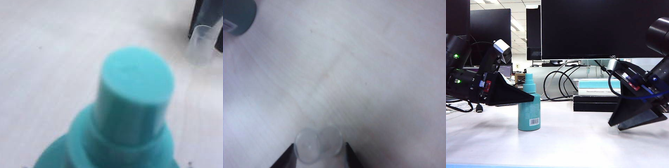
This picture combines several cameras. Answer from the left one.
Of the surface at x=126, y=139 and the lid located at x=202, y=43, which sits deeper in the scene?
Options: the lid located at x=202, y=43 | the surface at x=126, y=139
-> the lid located at x=202, y=43
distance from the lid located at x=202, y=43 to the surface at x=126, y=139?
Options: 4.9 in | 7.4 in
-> 7.4 in
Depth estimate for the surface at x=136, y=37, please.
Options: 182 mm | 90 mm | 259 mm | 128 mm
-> 259 mm
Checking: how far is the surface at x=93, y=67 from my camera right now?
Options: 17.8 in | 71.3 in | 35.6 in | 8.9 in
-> 8.9 in
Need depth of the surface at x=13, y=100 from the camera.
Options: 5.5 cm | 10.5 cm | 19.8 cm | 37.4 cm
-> 19.8 cm
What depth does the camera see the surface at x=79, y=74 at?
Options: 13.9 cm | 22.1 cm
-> 22.1 cm
